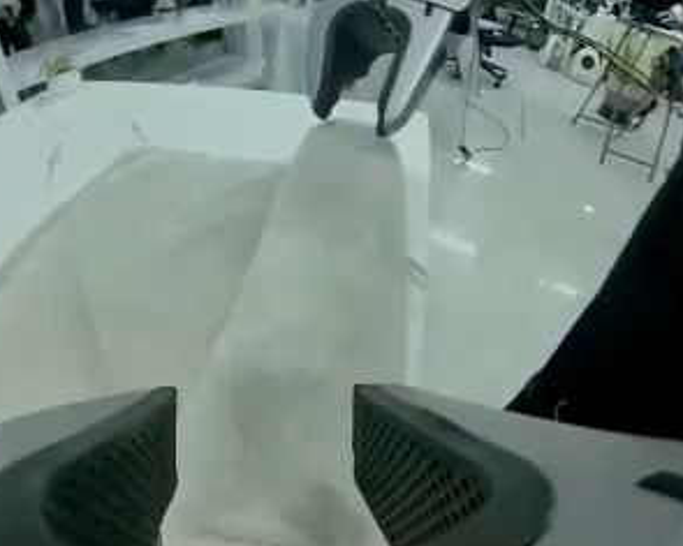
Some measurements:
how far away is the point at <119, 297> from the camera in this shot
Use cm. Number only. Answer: 21.1
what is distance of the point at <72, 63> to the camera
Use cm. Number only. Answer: 41.4
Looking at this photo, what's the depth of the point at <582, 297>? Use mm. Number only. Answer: 1320
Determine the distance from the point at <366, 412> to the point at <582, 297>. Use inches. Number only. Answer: 60.9
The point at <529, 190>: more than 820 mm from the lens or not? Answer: yes
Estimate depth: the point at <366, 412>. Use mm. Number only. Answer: 97
